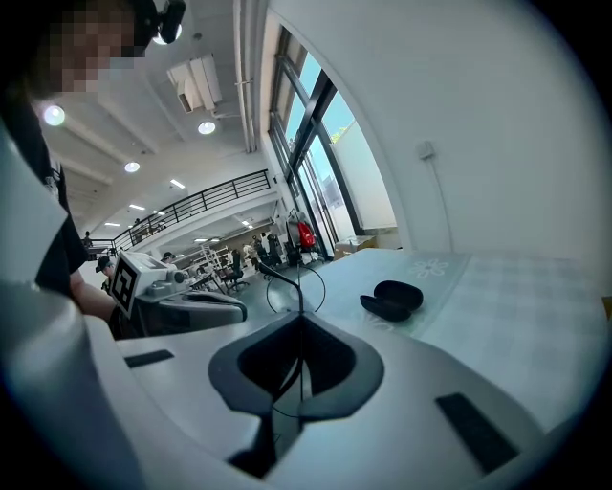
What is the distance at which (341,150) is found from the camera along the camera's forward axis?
5.480 feet

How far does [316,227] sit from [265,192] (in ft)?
8.437

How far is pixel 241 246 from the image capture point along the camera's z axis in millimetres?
5089

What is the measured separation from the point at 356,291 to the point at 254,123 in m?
5.342

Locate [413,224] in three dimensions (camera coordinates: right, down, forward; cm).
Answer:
(75.7, -12.2, 85.5)

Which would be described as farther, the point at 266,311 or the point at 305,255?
the point at 305,255

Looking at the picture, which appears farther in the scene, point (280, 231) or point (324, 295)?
point (280, 231)

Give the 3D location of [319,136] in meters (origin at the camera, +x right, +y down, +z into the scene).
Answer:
(0.224, -1.537, 1.811)

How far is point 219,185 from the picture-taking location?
4.511 meters

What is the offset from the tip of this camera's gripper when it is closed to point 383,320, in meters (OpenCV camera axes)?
(0.218, 0.154, 0.220)

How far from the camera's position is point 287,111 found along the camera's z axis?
2.737 meters

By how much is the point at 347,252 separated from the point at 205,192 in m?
5.302

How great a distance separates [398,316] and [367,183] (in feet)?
5.170

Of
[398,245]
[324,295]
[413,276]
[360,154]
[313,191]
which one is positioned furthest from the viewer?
[313,191]

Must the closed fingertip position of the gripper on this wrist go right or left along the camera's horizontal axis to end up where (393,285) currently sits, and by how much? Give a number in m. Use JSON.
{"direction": "right", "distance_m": 0.288}

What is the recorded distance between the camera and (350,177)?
5.756 ft

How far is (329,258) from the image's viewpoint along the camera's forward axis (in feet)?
11.618

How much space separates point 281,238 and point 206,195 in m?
3.170

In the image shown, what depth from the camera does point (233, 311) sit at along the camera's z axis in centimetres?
14.2

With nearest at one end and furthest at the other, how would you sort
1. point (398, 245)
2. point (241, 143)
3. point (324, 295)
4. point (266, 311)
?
point (324, 295)
point (398, 245)
point (266, 311)
point (241, 143)

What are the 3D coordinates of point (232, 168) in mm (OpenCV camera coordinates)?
(-2616, -2674, 4614)

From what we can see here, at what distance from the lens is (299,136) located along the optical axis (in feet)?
7.248

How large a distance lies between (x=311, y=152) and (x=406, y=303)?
8.947ft

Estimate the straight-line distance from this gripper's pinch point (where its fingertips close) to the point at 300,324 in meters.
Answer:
0.012

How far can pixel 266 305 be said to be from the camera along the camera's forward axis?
241.6 cm

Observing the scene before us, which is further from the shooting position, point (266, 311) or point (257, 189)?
point (257, 189)

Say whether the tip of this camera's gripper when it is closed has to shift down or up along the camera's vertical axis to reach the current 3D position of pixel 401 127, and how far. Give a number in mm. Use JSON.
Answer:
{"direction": "up", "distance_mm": 746}
